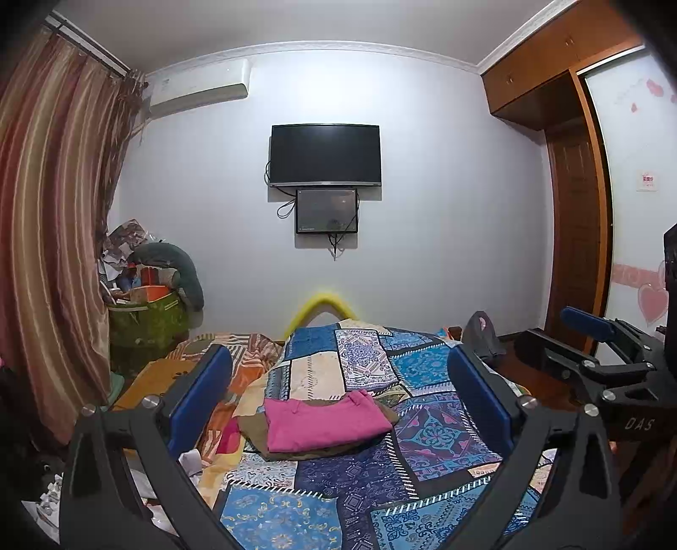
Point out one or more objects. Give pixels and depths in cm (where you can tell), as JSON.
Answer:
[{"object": "folded olive-brown garment", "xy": [254, 432], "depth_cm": 48.2}, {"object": "folded bright-pink cloth pants", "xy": [324, 425], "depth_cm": 47.7}, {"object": "brown wooden wardrobe door", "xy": [576, 237]}]

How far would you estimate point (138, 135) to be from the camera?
4.765ft

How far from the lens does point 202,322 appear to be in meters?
1.713

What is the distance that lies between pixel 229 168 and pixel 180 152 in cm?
46.9

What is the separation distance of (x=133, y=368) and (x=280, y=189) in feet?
5.308

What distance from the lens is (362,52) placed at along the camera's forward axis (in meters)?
1.515

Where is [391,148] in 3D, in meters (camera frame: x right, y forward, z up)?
(0.365, 1.663, 0.878)

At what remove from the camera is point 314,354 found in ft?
2.870

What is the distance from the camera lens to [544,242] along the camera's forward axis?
188.9 centimetres

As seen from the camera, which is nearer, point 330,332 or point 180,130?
point 330,332

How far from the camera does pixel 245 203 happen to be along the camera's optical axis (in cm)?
163.7

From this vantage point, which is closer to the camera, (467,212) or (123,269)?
(123,269)

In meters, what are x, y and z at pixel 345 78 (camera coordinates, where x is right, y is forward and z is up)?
(0.048, 1.550, 1.453)

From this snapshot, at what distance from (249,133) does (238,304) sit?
121.5cm

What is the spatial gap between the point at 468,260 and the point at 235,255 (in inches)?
67.70

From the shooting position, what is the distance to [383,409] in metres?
0.542

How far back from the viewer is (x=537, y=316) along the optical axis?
6.589 feet

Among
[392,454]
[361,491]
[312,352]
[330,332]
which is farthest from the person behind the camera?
[330,332]
